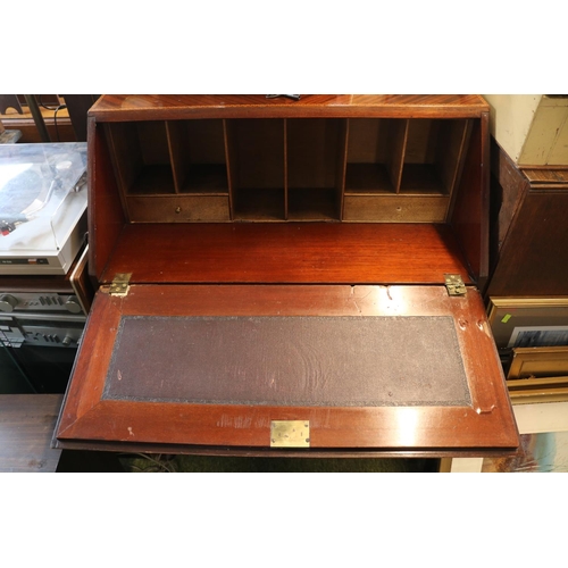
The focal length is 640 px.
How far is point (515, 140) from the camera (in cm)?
111.6
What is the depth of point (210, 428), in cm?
104.6
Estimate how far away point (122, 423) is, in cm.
105.5
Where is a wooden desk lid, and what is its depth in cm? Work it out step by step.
Location: (287, 370)
Endpoints: (76, 367), (502, 377)
Size in the image = sqrt((502 - 76)^2 + (377 - 367)^2) = 426 px
Physical size ≈ 73.1 cm
Depth = focal length * physical size / size in the image = 640 * 73.1 / 426 = 109.8 cm
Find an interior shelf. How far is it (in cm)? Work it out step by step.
Location: (291, 169)
Endpoints: (117, 169), (461, 166)
Size in the image = sqrt((461 - 117)^2 + (169 - 166)^2) = 344 px
Physical size ≈ 71.8 cm
Depth = focal length * physical size / size in the image = 640 * 71.8 / 344 = 133.6 cm
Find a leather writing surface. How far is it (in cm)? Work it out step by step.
Location: (290, 360)
Endpoints: (113, 360), (460, 364)
Size in the image = sqrt((460 - 113)^2 + (364 - 360)^2) = 347 px
Physical size ≈ 60.2 cm
Depth = focal length * physical size / size in the image = 640 * 60.2 / 347 = 111.0 cm
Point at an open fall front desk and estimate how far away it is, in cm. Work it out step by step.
Location: (290, 280)
Endpoints: (92, 273), (481, 283)
Size in the image = sqrt((481 - 92)^2 + (283 - 273)^2) = 389 px
Physical size ≈ 71.5 cm
Depth = focal length * physical size / size in the image = 640 * 71.5 / 389 = 117.6 cm
